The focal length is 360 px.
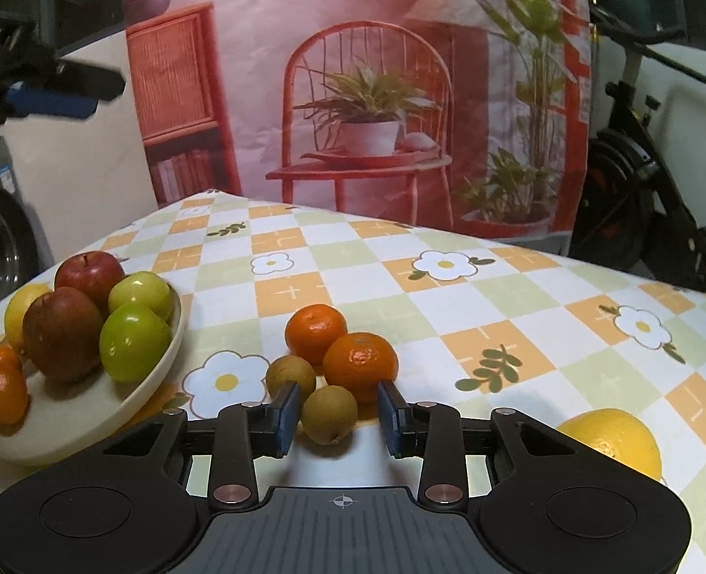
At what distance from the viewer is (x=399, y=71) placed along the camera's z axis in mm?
727

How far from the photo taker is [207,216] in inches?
18.37

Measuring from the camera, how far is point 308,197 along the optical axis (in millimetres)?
848

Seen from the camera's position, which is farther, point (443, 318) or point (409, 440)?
point (443, 318)

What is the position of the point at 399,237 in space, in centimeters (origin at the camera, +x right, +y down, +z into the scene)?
(4.8, -5.1, 36.5)

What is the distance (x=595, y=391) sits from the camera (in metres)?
0.170

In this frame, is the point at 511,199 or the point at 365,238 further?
the point at 511,199

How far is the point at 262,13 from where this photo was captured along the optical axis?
0.593 metres

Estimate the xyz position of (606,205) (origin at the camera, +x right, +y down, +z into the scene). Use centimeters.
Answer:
(83.9, -27.7, 95.2)

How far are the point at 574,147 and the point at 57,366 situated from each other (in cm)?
123.1

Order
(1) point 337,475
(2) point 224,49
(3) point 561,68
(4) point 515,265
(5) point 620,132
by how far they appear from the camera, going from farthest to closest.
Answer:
1. (5) point 620,132
2. (3) point 561,68
3. (2) point 224,49
4. (4) point 515,265
5. (1) point 337,475

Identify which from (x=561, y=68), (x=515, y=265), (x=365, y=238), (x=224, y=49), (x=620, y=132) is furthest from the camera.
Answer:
(x=620, y=132)

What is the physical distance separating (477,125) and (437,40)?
0.247 meters

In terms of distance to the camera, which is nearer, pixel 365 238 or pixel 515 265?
pixel 515 265

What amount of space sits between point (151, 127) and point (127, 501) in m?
0.836

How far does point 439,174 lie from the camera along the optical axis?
883mm

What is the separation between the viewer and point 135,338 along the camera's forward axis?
0.174 meters

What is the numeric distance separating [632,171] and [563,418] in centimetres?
107.9

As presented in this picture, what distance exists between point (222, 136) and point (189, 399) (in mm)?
692

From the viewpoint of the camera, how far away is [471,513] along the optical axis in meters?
0.051

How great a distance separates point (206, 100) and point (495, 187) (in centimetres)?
77.4

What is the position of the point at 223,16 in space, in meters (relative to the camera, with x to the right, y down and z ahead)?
(-0.268, -0.586, 0.573)

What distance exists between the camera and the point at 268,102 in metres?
0.707
